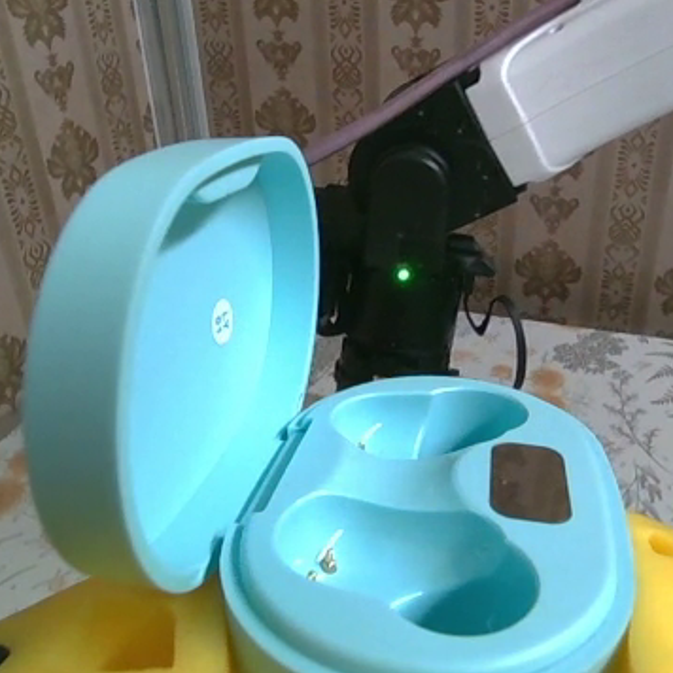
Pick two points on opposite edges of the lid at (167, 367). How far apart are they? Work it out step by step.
Actual size ≈ 4.0 cm
Endpoints: (141, 581), (196, 142)
Size in pixels = sqrt((196 - 141)^2 + (581 - 142)^2) = 442 px
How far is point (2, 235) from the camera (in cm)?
59.4
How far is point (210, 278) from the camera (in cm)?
8.9
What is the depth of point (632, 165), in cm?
68.5
